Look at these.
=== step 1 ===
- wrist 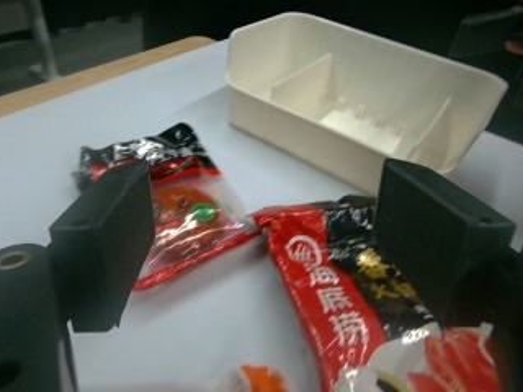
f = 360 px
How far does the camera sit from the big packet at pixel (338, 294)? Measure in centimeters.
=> In camera coordinates, the big packet at pixel (338, 294) has a depth of 21 cm.
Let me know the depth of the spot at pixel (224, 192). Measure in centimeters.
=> The camera depth at the spot at pixel (224, 192) is 30 cm.
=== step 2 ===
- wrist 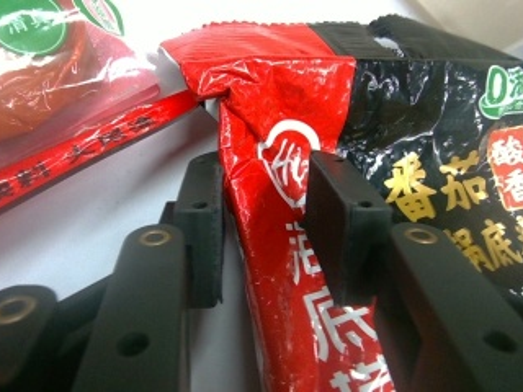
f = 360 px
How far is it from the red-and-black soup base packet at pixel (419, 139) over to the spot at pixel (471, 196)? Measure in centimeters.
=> Taking depth into account, the red-and-black soup base packet at pixel (419, 139) and the spot at pixel (471, 196) are 3 cm apart.
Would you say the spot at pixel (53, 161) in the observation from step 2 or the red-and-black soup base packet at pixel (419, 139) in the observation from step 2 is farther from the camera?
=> Comparing the red-and-black soup base packet at pixel (419, 139) in the observation from step 2 and the spot at pixel (53, 161) in the observation from step 2, the more distant object is the red-and-black soup base packet at pixel (419, 139) in the observation from step 2.
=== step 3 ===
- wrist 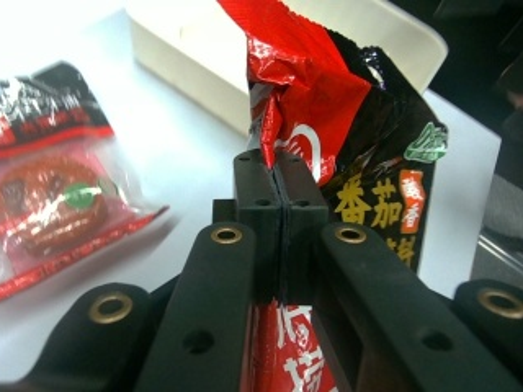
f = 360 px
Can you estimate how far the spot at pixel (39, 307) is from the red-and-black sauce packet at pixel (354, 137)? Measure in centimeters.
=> distance from the red-and-black sauce packet at pixel (354, 137) to the spot at pixel (39, 307) is roughly 19 cm
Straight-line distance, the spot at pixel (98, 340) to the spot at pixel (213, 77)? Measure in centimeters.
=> The estimated distance from the spot at pixel (213, 77) to the spot at pixel (98, 340) is 24 cm.
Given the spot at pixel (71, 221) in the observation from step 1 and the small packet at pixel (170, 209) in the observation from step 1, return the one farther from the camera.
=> Of the spot at pixel (71, 221) in the observation from step 1 and the small packet at pixel (170, 209) in the observation from step 1, the camera is farther from the small packet at pixel (170, 209) in the observation from step 1.
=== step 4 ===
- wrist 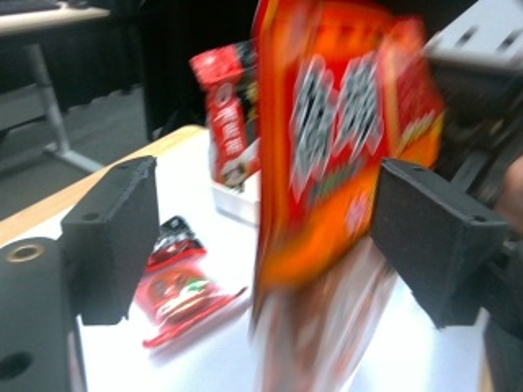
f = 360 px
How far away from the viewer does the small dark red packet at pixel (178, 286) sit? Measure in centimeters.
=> Looking through the camera, the small dark red packet at pixel (178, 286) is about 36 cm away.
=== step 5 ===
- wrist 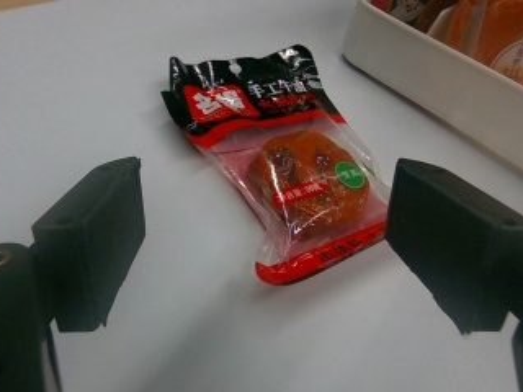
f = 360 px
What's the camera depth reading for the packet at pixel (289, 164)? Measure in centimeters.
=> The packet at pixel (289, 164) is at a depth of 18 cm.
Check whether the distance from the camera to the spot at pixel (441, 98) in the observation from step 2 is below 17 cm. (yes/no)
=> Yes.
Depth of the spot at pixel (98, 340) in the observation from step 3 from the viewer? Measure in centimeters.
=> The spot at pixel (98, 340) in the observation from step 3 is at a depth of 5 cm.
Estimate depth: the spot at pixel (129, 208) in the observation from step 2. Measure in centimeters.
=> Along the camera's viewing axis, the spot at pixel (129, 208) in the observation from step 2 is 10 cm out.
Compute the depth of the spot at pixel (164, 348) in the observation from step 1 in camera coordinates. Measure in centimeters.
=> Measured from the camera, the spot at pixel (164, 348) in the observation from step 1 is 20 cm away.
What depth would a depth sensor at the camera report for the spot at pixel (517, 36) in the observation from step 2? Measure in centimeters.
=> The z-distance from the camera to the spot at pixel (517, 36) in the observation from step 2 is 15 cm.
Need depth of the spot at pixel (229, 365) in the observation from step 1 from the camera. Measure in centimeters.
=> From where the picture was taken, the spot at pixel (229, 365) in the observation from step 1 is about 20 cm away.
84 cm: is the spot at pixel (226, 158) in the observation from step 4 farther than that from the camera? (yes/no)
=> No.
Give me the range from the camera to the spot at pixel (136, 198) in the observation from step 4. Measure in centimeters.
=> The spot at pixel (136, 198) in the observation from step 4 sits 9 cm from the camera.
